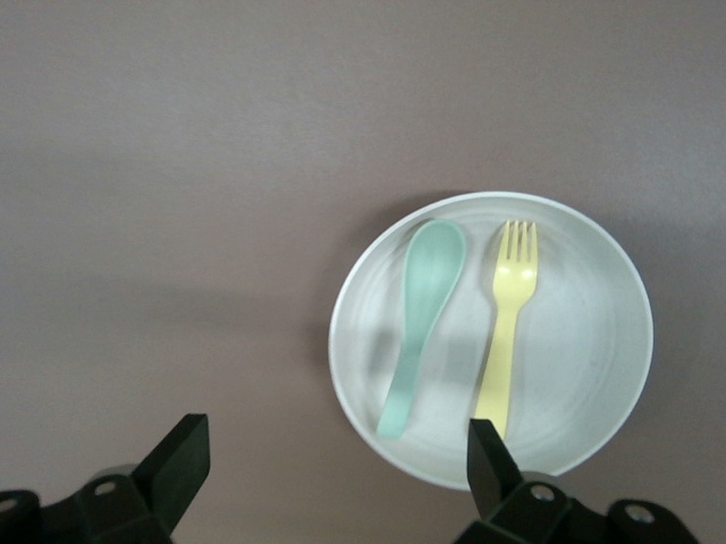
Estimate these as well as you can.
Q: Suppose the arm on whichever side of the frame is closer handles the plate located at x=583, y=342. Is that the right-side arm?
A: Yes.
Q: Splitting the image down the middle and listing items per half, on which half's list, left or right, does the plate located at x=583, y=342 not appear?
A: Left.
